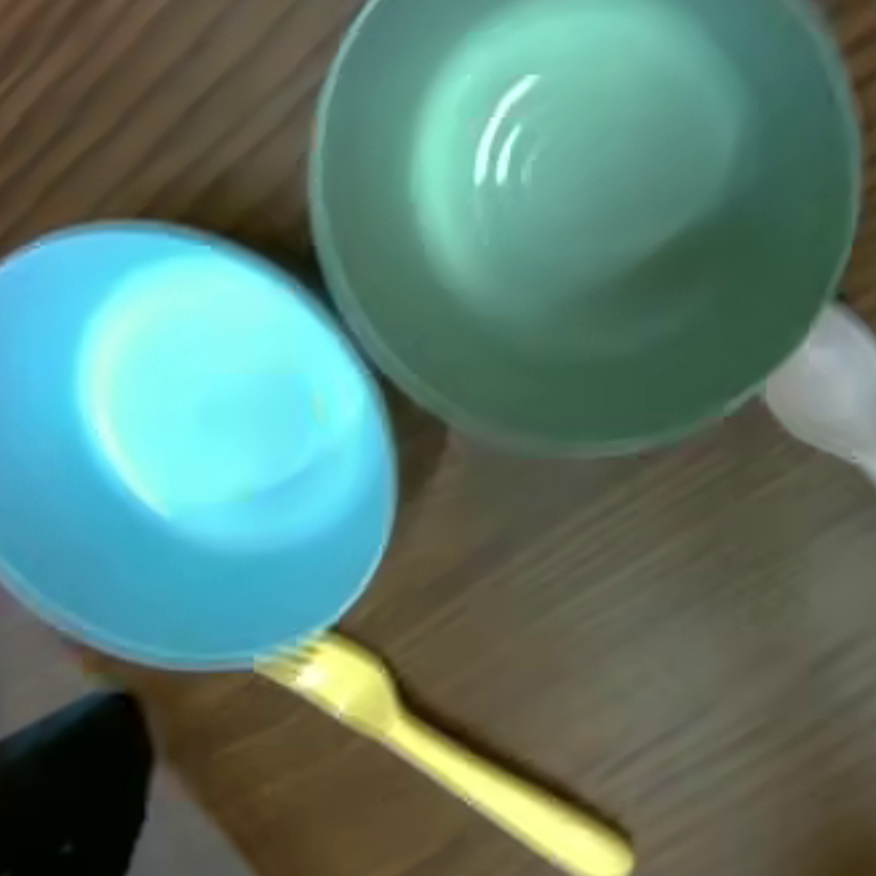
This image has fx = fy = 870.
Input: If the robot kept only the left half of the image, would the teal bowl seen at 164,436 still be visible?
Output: yes
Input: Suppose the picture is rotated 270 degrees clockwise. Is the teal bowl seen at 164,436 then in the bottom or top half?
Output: bottom
